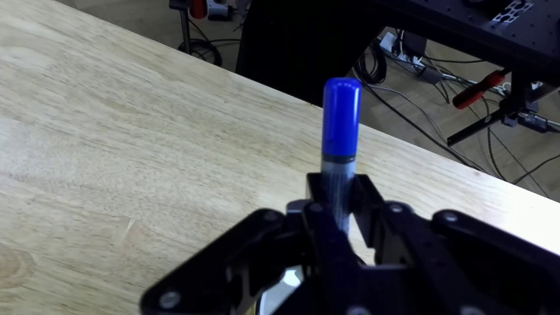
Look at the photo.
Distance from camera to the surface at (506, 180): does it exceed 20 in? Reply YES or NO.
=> YES
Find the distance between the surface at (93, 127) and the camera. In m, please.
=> 0.313 m
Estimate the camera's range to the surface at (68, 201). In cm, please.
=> 28.5 cm
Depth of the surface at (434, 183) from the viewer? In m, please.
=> 0.389 m
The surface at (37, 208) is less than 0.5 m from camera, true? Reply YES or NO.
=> YES
